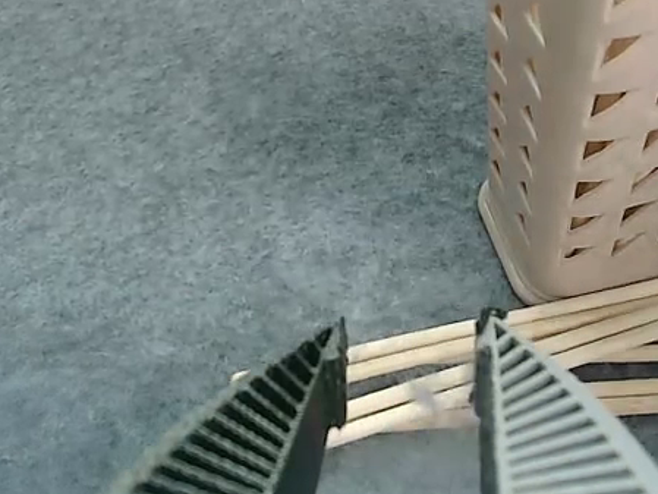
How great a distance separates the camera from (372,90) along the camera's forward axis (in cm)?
32.1

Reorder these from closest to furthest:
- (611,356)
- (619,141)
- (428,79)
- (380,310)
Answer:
(619,141), (611,356), (380,310), (428,79)

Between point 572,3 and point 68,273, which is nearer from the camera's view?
point 572,3

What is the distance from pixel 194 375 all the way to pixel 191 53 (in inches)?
7.74

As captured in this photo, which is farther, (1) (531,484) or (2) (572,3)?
(2) (572,3)

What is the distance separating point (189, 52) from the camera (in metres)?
0.364

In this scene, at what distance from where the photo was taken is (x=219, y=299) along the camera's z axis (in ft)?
0.845

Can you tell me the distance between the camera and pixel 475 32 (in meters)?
0.337

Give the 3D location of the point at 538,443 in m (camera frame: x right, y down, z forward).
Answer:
(0.030, 0.028, 0.093)

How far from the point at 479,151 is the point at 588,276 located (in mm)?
88

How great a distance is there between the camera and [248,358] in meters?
0.239

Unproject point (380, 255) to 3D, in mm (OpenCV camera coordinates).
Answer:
(20, 3, 258)

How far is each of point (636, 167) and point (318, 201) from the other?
13.8 cm

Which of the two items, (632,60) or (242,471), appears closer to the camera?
(242,471)

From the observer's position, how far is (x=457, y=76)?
1.043 feet

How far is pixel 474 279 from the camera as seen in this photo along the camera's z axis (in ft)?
0.800

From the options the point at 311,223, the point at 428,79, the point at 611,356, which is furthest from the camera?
the point at 428,79

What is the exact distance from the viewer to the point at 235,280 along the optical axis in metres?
0.262

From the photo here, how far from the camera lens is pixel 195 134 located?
1.052 feet

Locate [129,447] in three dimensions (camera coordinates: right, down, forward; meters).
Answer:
(-0.066, 0.066, 0.226)

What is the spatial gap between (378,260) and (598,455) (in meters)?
0.170

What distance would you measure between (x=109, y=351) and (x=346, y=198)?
11.0 centimetres

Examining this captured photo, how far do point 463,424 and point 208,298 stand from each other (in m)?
0.108
